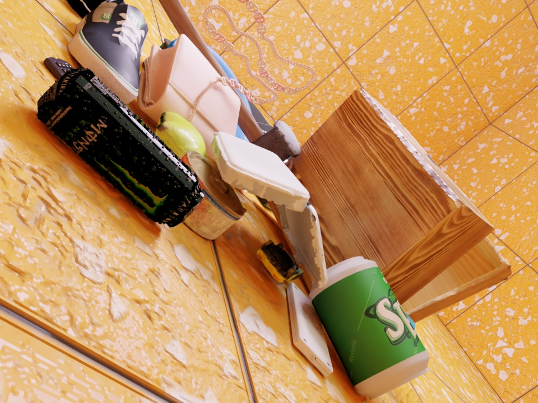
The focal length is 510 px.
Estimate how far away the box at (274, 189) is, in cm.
59.0
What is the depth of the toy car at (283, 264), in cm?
61.1
